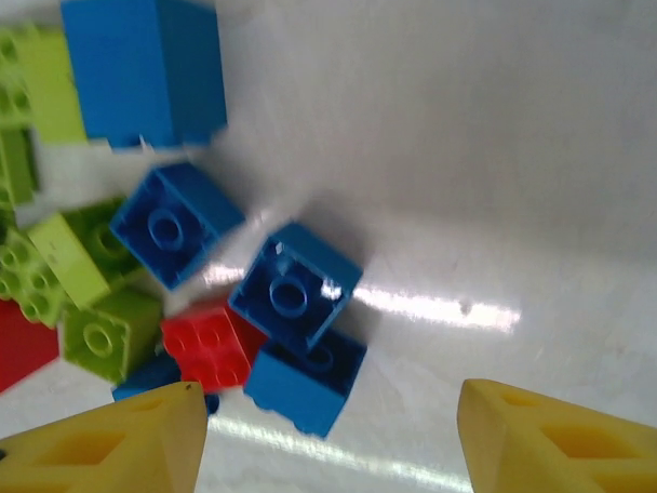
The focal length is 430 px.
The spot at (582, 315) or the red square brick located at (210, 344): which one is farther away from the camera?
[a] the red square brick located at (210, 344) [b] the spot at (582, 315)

[a]

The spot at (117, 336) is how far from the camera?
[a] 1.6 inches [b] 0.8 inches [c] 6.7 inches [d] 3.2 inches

[c]

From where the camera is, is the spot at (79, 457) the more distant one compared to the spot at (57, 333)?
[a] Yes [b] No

[b]

